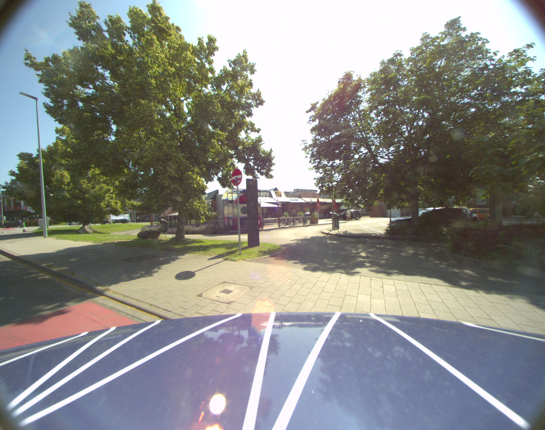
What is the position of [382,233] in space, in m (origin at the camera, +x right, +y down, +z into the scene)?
(8.26, 1.23, 14.57)

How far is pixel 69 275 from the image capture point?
17.4ft

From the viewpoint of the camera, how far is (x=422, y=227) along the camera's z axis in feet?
35.4

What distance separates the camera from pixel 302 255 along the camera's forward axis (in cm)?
722

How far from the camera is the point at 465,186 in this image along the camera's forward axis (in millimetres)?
7694

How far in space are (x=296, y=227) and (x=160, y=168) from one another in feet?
51.3

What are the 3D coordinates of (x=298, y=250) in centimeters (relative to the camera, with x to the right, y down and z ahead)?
(110, 146, 847)

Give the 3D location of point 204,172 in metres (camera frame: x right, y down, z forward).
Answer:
(-3.34, -2.13, 9.19)

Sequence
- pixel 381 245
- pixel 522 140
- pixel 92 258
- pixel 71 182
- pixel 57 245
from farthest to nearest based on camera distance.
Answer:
1. pixel 71 182
2. pixel 57 245
3. pixel 381 245
4. pixel 92 258
5. pixel 522 140

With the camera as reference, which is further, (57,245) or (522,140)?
(57,245)

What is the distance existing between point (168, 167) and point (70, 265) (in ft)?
15.1

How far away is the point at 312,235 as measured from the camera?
13837mm

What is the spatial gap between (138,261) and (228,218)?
13.0 m

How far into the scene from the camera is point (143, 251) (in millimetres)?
8036

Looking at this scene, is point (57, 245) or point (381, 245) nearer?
point (381, 245)

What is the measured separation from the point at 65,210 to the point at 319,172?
23.6m

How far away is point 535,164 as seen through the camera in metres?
4.03

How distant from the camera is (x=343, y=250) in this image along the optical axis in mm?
8226

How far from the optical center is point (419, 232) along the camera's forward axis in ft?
35.1

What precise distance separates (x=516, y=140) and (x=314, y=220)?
18820 millimetres

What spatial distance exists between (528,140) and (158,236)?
1570cm

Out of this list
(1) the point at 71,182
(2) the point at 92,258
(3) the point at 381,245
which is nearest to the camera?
(2) the point at 92,258

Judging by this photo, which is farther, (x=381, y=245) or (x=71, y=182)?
(x=71, y=182)
